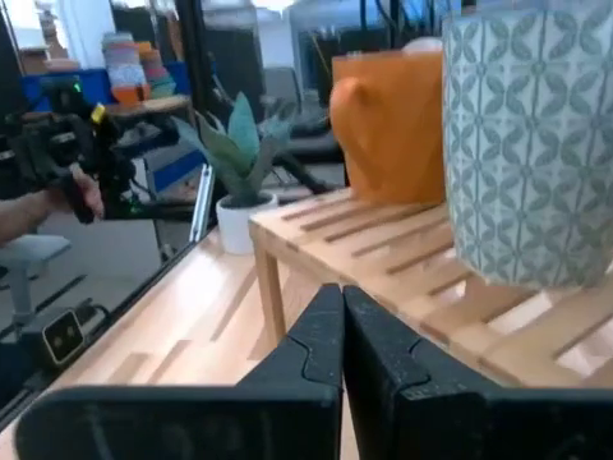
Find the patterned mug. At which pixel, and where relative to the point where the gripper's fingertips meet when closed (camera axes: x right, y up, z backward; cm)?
(528, 141), offset (6.9, 5.1, -3.7)

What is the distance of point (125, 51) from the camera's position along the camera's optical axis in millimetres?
2875

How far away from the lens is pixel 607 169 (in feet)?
0.471

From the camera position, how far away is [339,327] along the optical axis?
0.079 m

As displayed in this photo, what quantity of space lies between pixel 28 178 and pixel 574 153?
862mm

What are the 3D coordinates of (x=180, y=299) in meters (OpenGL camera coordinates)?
(-0.172, -0.095, -0.563)

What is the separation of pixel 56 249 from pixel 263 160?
573mm

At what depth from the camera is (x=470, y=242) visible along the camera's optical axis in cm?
18.6

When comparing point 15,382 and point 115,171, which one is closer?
point 15,382

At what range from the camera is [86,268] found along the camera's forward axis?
310.5 cm

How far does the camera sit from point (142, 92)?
301.1 cm

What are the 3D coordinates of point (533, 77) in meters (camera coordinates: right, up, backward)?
(0.076, 0.051, -0.138)

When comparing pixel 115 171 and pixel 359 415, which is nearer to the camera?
pixel 359 415

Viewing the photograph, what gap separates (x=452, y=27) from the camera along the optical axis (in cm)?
15.8

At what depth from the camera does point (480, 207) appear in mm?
171

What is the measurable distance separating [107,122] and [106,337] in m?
0.563

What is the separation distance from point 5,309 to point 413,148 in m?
3.279

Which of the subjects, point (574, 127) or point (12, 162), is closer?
point (574, 127)
